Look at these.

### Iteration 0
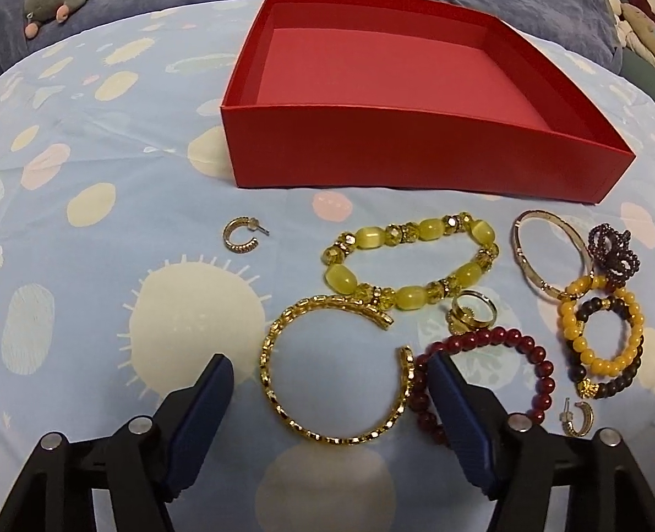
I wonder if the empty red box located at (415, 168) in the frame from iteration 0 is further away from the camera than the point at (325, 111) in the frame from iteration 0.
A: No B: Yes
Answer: B
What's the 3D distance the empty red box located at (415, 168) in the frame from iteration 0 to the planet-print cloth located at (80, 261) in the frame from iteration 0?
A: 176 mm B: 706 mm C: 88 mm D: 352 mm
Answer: A

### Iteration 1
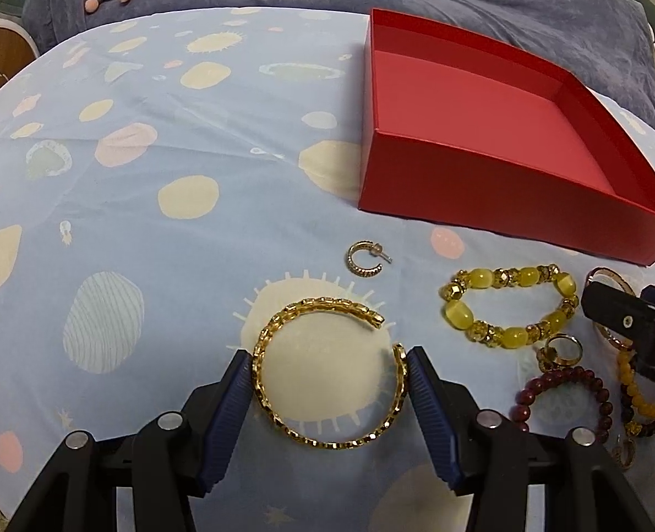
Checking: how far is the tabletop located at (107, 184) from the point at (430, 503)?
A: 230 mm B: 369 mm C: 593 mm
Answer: A
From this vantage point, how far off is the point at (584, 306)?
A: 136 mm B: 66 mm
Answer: A
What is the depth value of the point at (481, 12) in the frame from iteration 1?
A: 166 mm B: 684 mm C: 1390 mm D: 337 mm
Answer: B
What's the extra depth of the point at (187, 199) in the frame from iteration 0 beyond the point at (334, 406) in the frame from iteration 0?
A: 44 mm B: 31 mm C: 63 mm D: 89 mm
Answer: A
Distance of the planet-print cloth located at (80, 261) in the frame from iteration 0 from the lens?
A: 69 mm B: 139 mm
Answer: B
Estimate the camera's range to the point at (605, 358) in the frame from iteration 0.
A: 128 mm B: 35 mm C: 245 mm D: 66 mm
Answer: A
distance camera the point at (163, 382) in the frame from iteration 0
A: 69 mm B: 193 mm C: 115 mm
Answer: C
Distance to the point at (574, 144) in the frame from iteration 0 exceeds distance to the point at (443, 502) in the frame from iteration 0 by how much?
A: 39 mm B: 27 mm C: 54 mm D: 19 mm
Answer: A
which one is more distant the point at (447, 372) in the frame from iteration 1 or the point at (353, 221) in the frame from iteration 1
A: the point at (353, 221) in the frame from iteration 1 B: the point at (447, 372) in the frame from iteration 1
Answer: A
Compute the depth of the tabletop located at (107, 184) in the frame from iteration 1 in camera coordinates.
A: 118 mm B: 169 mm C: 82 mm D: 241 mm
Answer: B
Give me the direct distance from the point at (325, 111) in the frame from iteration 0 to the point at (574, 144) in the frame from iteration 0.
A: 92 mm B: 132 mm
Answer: B
